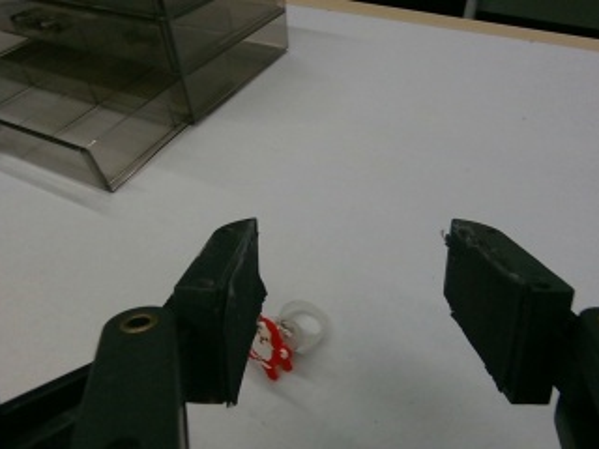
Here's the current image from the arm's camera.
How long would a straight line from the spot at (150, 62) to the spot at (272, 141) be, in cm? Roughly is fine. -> Best guess: 9 centimetres.
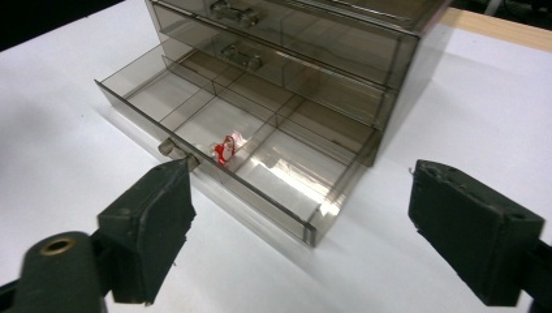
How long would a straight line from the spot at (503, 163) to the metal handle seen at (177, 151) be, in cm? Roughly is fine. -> Best guess: 24 centimetres.
